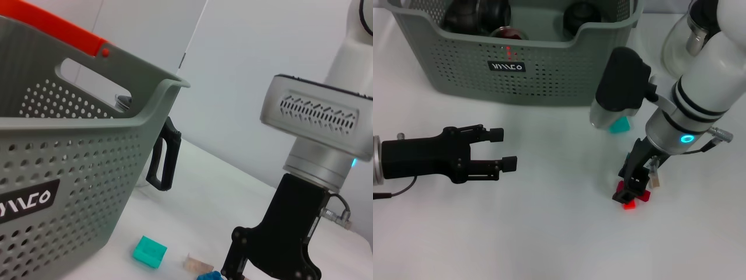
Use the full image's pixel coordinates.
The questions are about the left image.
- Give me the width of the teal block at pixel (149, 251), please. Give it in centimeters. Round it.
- Somewhere near 3 centimeters.
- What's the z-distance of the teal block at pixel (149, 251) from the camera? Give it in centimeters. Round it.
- I'd say 39 centimeters.
